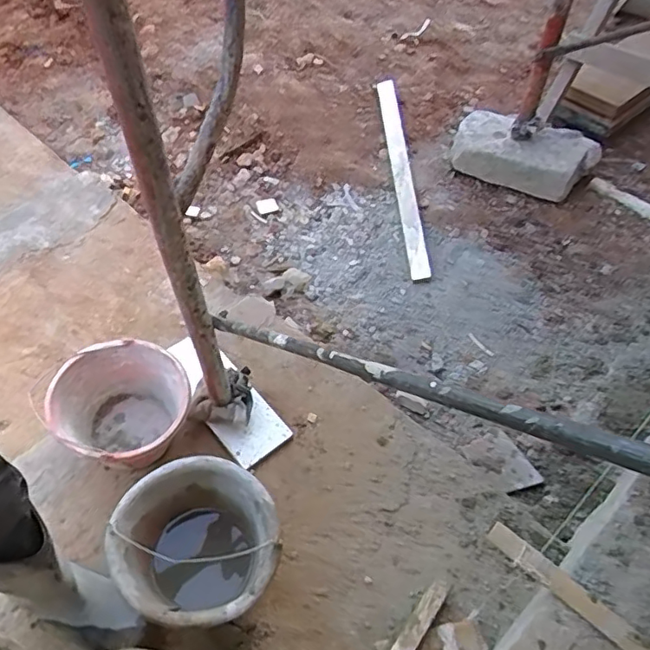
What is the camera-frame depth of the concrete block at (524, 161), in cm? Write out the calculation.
Edges: (452, 138), (589, 172)
Physical size across the line of sight: about 40.7 cm
Apparent size = sqrt((589 - 452)^2 + (172 - 138)^2) = 141 px
Focal length: about 570 px
Distance = focal length * physical size / apparent size = 570 * 40.7 / 141 = 164.5 cm
